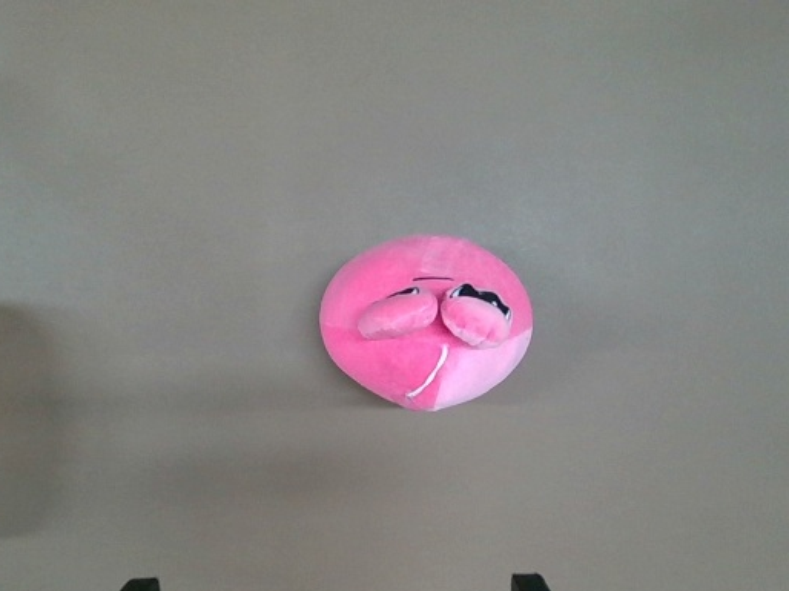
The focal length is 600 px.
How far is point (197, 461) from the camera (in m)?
0.641
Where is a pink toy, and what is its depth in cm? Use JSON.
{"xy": [425, 318], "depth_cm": 43.6}
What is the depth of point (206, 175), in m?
0.602
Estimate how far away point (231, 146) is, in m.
0.598
